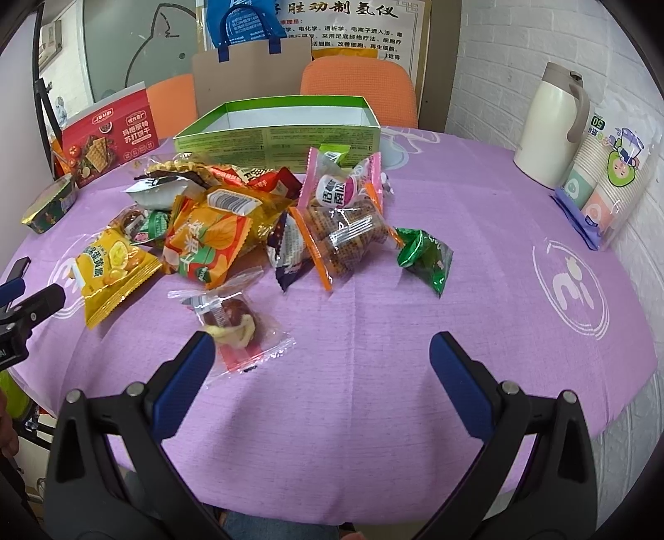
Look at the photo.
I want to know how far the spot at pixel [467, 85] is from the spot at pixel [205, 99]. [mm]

~980mm

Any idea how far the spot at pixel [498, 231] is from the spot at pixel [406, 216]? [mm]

About 119mm.

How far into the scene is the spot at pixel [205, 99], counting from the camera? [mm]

The depth is 706mm.

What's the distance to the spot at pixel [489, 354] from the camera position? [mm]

That's 151mm.

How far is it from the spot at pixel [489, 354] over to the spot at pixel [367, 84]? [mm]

I get 754mm.

